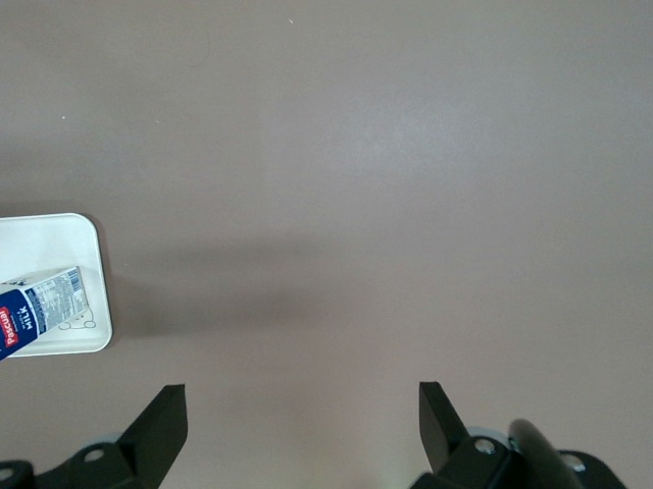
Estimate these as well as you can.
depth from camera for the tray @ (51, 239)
Depth: 60 centimetres.
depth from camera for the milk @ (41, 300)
Depth: 52 centimetres.
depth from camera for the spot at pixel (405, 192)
Depth: 58 centimetres.
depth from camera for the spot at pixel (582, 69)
Depth: 55 centimetres.
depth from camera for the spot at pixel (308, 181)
Depth: 58 centimetres.
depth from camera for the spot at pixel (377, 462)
Depth: 66 centimetres.
